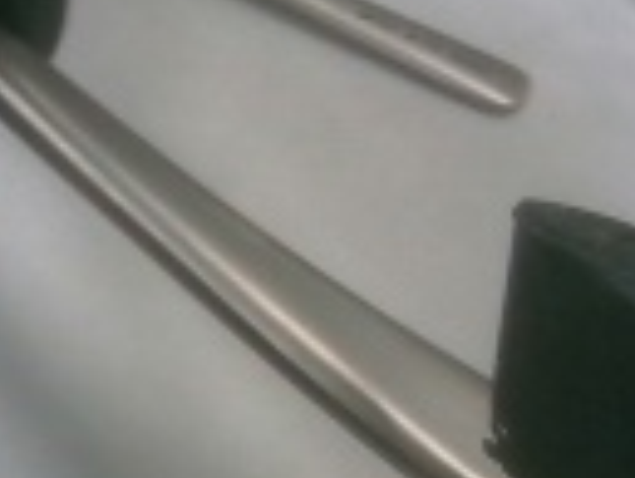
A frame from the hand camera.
### Along the viewing direction, how far away is the knife at pixel [223, 258]? Reply in plain English.
The z-distance from the camera to the knife at pixel [223, 258] is 135 mm.

### Quick one: the spot at [41, 416] or the spot at [396, 278], which is farther out from the camera? Reply in plain English.
Depth comparison of the spot at [396, 278] and the spot at [41, 416]: the farther is the spot at [396, 278].

### Say which is more distant from the camera: the spot at [76, 145] or the spot at [91, 381]. Reply in plain English.
Comparing the spot at [91, 381] and the spot at [76, 145], the more distant object is the spot at [91, 381].

### Between the knife at pixel [223, 258] and the spot at [86, 401], how far is it? Reply in plain English.
Taking depth into account, the spot at [86, 401] and the knife at pixel [223, 258] are 54 mm apart.

### camera to the spot at [248, 441] distance pls
Reply in plain English.
The photo places the spot at [248, 441] at a depth of 178 mm.

### is the spot at [578, 66] closer than 100 mm to the camera
nope

### what depth is the spot at [86, 401] at
Reply in plain English.
The spot at [86, 401] is at a depth of 175 mm.

